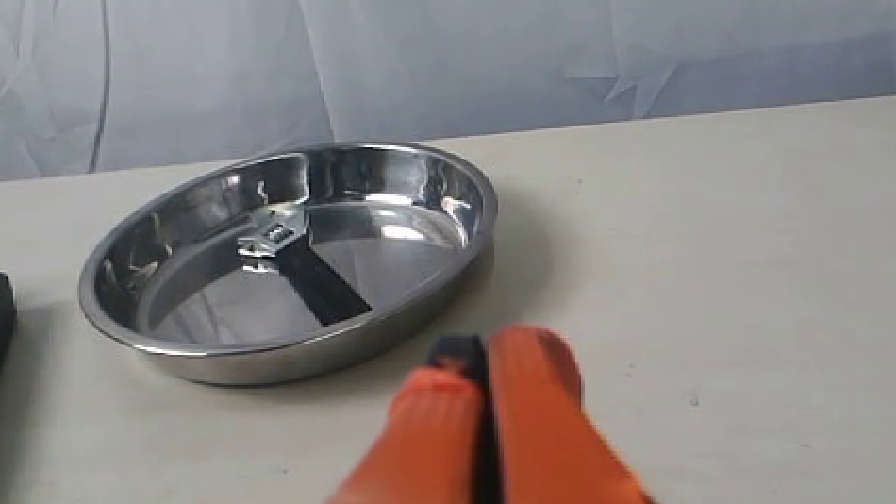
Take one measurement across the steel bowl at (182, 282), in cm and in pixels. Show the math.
True size ≈ 21.6 cm
Edge pixels: (87, 316), (495, 214)
Apparent size = √((495 − 87)² + (316 − 214)²) = 421 px
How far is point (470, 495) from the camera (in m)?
0.08
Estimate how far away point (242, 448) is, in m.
0.43
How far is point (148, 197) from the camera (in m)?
0.69
